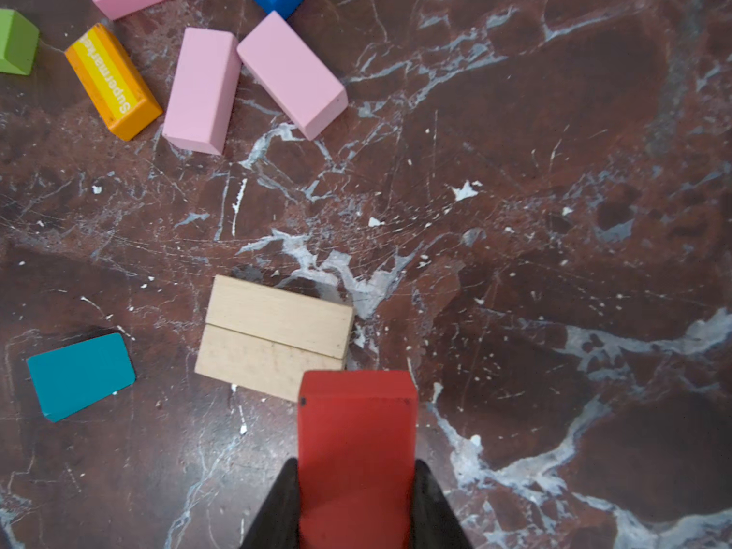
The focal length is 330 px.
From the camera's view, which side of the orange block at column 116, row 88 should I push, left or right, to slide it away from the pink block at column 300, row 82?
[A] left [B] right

B

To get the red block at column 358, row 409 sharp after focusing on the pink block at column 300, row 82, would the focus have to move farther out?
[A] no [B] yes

A

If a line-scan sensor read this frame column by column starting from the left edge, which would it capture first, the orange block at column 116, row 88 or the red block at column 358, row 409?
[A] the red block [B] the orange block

B

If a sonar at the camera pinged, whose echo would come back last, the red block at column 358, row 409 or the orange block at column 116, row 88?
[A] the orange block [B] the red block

A

